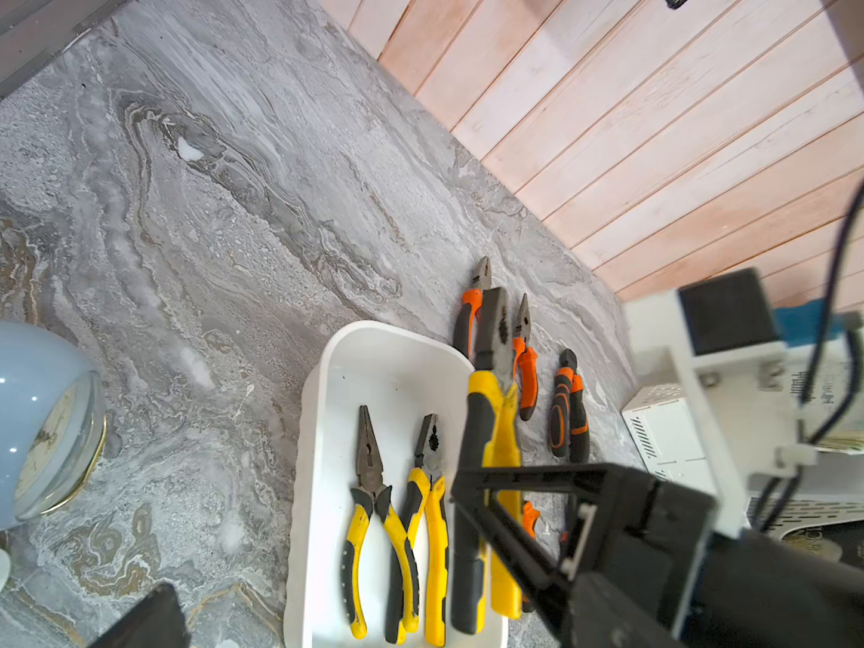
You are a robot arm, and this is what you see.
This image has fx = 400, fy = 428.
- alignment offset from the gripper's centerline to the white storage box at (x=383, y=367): 0.2 inches right and 3.1 inches down.
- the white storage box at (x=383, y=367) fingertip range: 10.9 inches.
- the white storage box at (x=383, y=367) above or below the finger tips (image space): Above.
